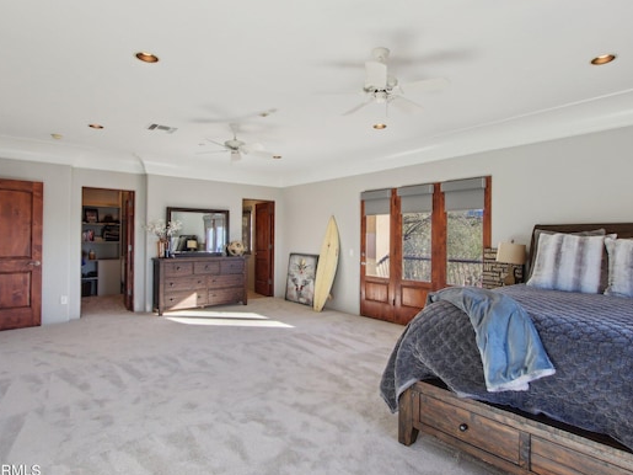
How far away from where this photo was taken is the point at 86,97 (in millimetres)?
3824

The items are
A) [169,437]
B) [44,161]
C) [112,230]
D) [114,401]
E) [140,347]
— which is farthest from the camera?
[112,230]

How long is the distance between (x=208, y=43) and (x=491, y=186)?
137 inches

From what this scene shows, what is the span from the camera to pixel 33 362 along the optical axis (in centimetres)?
420

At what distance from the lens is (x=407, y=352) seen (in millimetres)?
2458

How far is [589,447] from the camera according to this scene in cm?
169

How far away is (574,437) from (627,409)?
27 cm

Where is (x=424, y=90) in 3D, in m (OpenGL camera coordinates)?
(0.80, 1.08, -2.82)

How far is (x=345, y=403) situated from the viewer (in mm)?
3068

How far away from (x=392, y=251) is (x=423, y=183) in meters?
1.12

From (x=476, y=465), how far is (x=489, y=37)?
2633mm

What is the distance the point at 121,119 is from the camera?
452cm

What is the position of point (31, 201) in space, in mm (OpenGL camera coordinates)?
(-3932, 508, -5764)

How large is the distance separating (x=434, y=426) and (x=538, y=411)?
2.05 ft

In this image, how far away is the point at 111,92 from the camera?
3682mm

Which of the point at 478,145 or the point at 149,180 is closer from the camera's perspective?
the point at 478,145

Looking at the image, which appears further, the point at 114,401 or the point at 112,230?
the point at 112,230

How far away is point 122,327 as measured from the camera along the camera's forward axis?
18.6ft

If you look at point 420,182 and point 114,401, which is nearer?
point 114,401

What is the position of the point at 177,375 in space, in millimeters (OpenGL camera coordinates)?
(-1269, -1274, -3756)

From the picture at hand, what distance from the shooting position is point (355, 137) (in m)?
5.02

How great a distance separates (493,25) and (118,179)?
6158mm

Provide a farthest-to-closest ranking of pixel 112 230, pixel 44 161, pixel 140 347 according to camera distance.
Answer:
pixel 112 230
pixel 44 161
pixel 140 347
